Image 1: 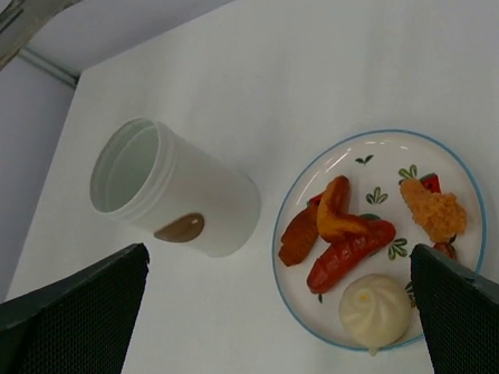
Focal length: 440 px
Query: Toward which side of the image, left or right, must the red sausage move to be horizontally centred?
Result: left
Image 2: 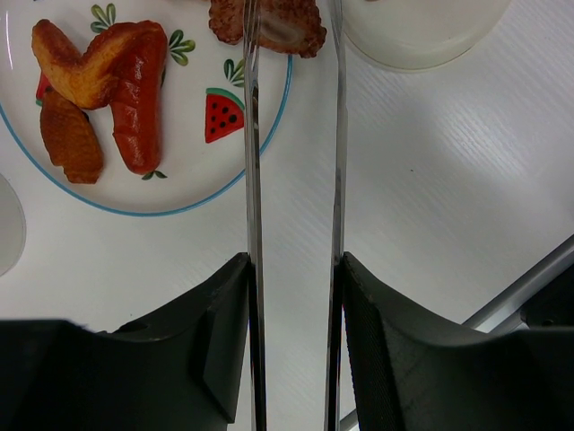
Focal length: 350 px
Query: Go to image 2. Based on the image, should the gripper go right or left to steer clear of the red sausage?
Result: right
